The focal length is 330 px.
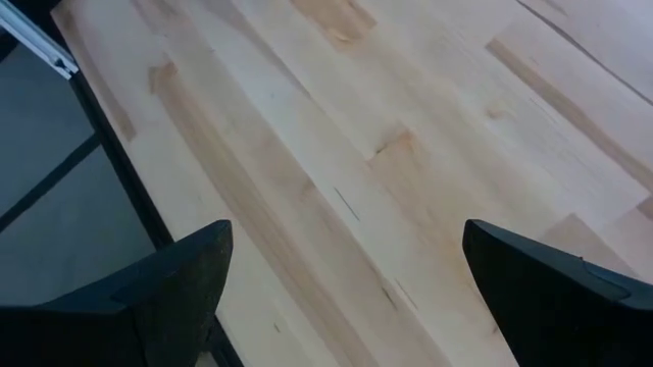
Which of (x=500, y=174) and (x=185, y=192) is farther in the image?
(x=185, y=192)

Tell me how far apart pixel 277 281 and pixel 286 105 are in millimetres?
158

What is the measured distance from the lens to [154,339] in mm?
67

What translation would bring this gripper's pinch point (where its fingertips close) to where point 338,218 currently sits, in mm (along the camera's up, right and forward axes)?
(-10, 1, 167)

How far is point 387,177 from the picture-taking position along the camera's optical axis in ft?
0.888

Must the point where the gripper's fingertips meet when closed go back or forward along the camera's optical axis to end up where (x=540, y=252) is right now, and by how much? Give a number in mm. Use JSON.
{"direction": "back", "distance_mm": 29}

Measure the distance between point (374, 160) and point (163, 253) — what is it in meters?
0.215

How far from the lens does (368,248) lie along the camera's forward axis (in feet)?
0.870

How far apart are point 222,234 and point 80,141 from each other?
380 millimetres

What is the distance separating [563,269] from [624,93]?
24.5 centimetres

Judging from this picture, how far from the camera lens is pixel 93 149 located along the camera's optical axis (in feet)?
1.216

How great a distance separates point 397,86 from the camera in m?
0.281

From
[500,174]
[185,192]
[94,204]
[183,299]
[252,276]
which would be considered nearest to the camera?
[183,299]

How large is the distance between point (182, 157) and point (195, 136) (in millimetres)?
25

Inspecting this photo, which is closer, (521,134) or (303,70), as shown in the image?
(521,134)

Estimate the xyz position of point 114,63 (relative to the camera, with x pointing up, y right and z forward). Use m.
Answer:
(0.139, -0.240, 0.377)

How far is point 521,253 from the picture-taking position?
81 millimetres

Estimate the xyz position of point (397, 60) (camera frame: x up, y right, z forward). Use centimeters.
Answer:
(10.7, 6.3, 28.5)

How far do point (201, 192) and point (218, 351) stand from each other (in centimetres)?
14.2

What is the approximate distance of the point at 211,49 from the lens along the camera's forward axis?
13.48 inches

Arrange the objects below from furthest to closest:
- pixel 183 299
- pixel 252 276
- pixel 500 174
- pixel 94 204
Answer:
pixel 94 204
pixel 252 276
pixel 500 174
pixel 183 299

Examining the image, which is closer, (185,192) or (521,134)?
(521,134)

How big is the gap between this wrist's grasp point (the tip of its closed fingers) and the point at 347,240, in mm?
164

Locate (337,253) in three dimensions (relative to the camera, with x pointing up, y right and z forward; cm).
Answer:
(-5.6, 1.0, 27.2)

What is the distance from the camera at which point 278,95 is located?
31.1 centimetres

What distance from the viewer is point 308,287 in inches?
10.75

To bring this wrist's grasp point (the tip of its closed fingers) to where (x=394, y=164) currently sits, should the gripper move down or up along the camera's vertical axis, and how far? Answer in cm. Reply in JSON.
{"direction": "up", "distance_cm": 3.5}
